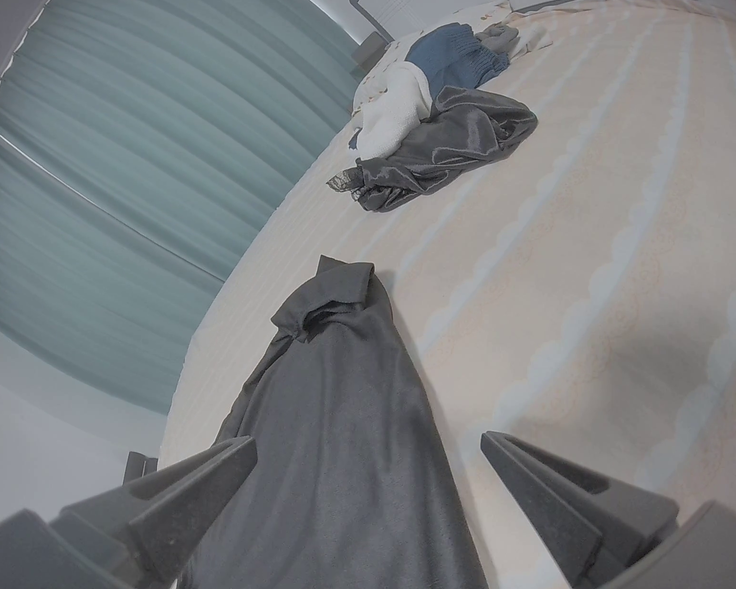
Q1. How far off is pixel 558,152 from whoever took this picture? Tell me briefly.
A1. Depth: 17 cm.

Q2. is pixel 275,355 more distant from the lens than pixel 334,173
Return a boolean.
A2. False

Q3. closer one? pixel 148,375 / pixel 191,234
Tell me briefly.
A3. Pretty sure it's pixel 191,234.

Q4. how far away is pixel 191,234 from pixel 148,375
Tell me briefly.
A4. 135 cm or so.

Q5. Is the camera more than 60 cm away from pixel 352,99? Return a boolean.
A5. True

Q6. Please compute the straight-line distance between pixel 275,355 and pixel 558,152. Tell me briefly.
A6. About 38 cm, straight-line.

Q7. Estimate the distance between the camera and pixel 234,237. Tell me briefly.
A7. About 144 cm.

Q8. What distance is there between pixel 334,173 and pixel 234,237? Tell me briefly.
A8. ~110 cm

